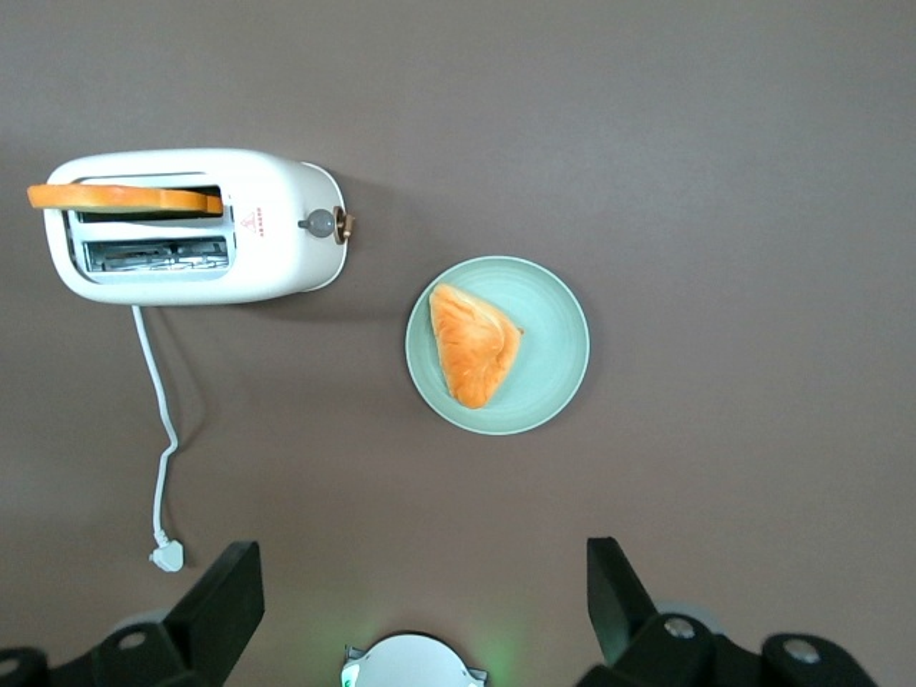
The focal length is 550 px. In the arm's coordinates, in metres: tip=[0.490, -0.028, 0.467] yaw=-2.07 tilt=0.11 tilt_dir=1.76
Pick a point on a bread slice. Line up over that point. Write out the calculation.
Bread slice: at (478, 339)
Going straight down, the gripper lands at: (491, 313)
Gap right in the image ≈ -0.013 m
Gap up in the image ≈ -0.025 m
Image right, in the arm's axes = (cos(yaw), sin(yaw)) = (cos(-2.07), sin(-2.07)) = (-0.479, -0.878)
Image up, in the arm's axes = (-sin(yaw), cos(yaw)) = (0.878, -0.479)
Move = gap right × image right + gap up × image up = -0.013 × (-0.479, -0.878) + (-0.025) × (0.878, -0.479) = (-0.016, 0.023) m
Goal = tip + move = (0.490, -0.028) + (-0.016, 0.023) = (0.474, -0.005) m
Length of the move = √((-0.016)² + 0.023²) = 0.028 m
Lined up before the move (within 0.02 m)? 0.028 ≥ 0.02, so no
